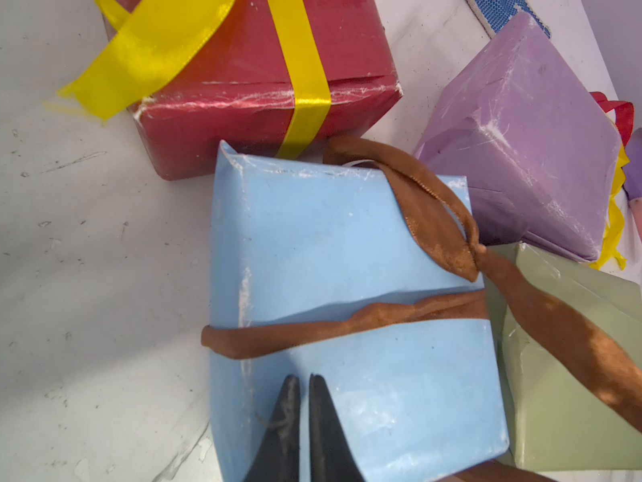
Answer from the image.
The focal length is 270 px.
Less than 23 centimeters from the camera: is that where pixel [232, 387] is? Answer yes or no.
yes
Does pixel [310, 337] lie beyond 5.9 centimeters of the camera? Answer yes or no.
yes
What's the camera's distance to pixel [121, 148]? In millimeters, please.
155 millimeters
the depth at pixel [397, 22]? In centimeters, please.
27.2 centimeters
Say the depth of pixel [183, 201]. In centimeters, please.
16.5 centimeters
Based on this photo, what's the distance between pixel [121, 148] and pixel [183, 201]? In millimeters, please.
44 millimeters
